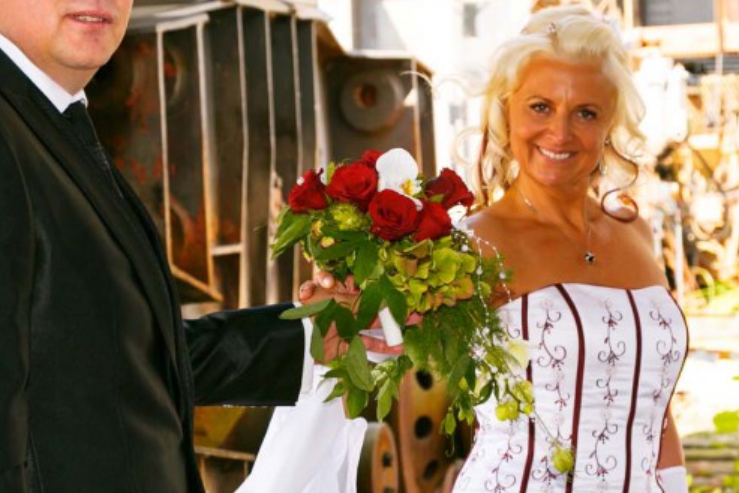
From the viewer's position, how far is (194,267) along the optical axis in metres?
6.21

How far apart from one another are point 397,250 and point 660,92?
10737mm

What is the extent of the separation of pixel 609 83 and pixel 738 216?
13.2 meters

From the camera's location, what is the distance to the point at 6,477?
7.02 feet

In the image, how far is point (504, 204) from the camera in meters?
3.66

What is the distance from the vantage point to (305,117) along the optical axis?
717 centimetres

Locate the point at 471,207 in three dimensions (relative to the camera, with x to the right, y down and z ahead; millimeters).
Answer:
(223, -85, 3641)

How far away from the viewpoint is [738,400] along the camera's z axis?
11.4 metres

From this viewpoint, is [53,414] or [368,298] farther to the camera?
[368,298]

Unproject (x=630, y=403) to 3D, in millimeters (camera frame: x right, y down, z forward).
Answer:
(550, 332, 3509)

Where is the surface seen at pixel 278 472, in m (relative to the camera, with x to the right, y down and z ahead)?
(-0.19, 0.47, 3.48)

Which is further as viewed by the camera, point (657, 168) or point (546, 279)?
point (657, 168)

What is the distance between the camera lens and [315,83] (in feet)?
23.8

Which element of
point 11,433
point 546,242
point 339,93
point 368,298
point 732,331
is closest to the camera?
point 11,433

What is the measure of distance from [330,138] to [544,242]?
202 inches

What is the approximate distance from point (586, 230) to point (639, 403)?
15.7 inches

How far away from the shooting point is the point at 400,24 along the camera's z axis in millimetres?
14524

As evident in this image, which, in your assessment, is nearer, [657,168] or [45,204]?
[45,204]

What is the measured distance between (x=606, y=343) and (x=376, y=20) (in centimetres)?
1190

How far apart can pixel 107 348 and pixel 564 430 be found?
138cm

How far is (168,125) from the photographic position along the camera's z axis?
244 inches

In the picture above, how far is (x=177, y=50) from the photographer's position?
6.16m

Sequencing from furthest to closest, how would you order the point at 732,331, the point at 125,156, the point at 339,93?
the point at 732,331 → the point at 339,93 → the point at 125,156
